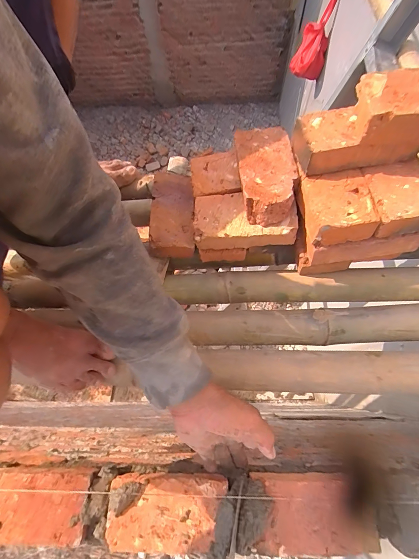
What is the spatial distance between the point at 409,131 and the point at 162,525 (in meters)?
0.567

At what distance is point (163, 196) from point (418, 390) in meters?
0.488

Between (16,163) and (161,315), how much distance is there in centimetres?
17.9

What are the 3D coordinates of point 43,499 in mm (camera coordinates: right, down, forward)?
(-219, 290, 374)

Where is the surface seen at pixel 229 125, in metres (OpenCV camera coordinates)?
(0.186, -1.420, 2.619)

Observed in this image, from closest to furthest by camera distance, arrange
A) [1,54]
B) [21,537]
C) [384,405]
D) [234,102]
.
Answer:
[1,54], [21,537], [384,405], [234,102]

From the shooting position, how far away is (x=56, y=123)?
0.706ft

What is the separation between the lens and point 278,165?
40.4cm

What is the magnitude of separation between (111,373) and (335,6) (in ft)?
5.212

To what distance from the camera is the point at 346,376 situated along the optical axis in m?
0.408

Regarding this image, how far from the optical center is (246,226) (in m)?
0.426

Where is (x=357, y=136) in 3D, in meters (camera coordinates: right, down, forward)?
(0.183, -0.176, 0.349)

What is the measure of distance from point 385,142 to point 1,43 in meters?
0.382

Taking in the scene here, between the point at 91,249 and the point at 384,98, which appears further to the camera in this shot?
the point at 384,98

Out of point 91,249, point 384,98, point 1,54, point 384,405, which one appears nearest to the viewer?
point 1,54

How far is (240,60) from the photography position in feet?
6.795

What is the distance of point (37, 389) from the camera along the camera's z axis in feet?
6.945

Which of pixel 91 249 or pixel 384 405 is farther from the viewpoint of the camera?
pixel 384 405

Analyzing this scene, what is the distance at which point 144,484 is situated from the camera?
1.243ft

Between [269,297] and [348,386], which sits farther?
[269,297]

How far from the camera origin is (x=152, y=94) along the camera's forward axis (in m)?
2.346

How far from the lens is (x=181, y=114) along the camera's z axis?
8.477ft

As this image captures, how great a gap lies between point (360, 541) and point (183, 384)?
0.295 m
